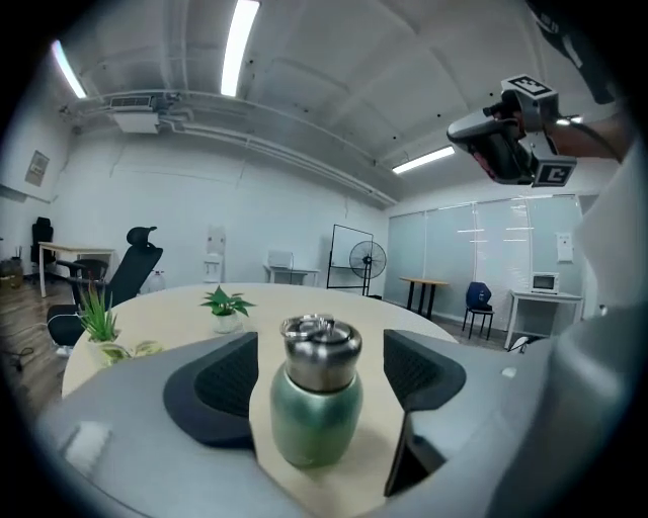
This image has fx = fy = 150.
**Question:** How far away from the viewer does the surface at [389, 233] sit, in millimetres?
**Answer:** 4002 millimetres

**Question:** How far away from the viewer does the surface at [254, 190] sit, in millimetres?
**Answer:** 2445 millimetres

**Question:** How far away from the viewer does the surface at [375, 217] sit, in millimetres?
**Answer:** 4035 millimetres

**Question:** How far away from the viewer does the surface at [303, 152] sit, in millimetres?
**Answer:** 2894 millimetres

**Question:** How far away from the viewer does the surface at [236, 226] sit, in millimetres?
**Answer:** 2301 millimetres

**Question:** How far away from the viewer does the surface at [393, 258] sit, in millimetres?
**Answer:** 3829 millimetres

